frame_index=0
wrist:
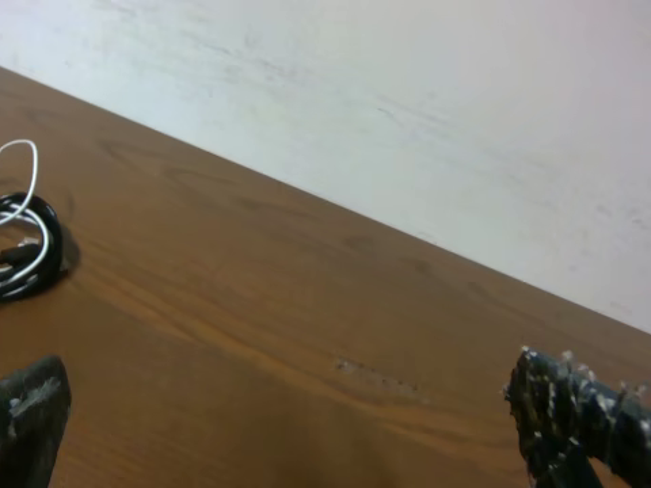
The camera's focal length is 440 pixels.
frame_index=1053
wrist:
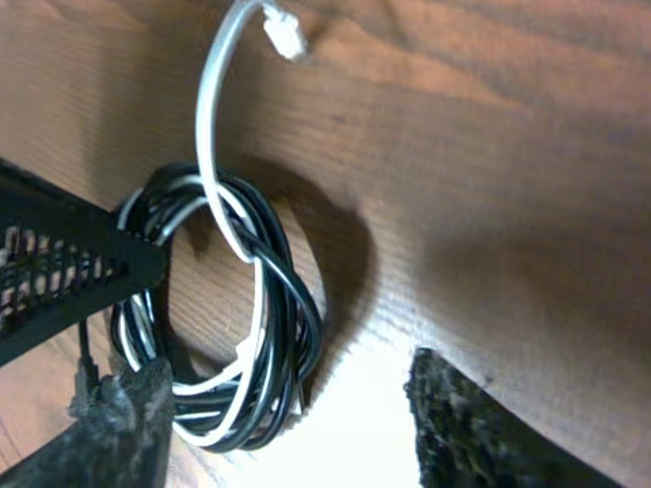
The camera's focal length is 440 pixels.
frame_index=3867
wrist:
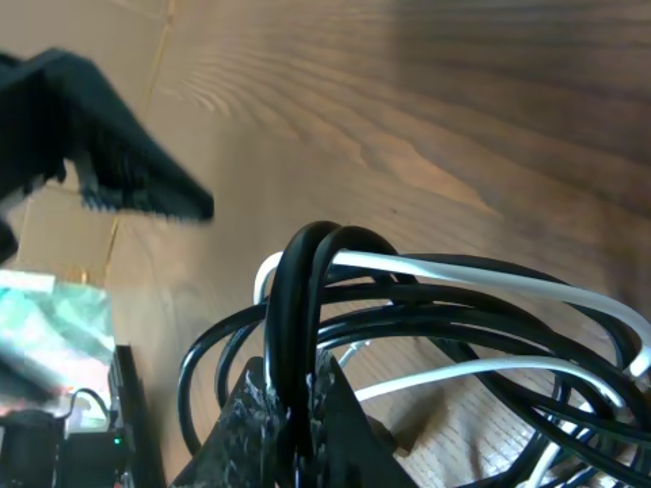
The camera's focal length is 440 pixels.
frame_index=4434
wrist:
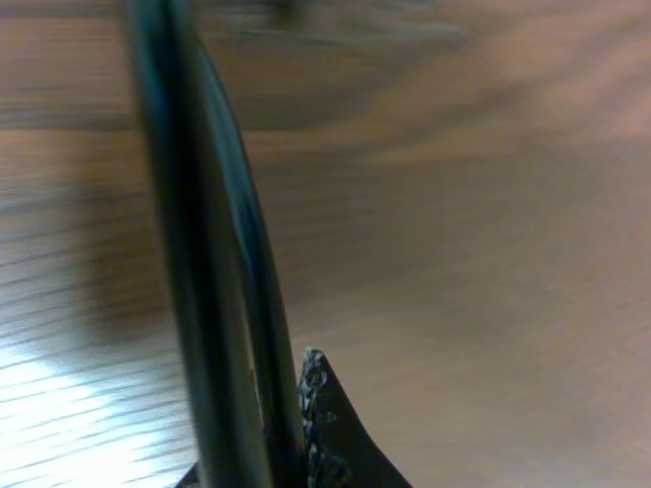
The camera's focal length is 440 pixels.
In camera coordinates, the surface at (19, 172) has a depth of 0.10 m.
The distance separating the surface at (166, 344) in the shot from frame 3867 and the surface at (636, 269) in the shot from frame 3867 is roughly 0.48 m.
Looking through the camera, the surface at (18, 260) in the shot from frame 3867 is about 0.87 m away.
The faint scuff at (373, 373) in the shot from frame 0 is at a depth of 0.36 m.
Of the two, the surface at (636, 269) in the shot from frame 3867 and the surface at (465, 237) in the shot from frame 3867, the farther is the surface at (465, 237) in the shot from frame 3867.
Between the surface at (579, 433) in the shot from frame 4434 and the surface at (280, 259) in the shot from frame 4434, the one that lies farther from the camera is the surface at (579, 433) in the shot from frame 4434.
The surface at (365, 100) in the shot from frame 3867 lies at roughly 0.27 m from the camera.
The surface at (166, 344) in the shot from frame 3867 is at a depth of 0.51 m.
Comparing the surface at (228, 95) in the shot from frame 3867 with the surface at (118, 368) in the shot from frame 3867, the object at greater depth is the surface at (118, 368) in the shot from frame 3867.
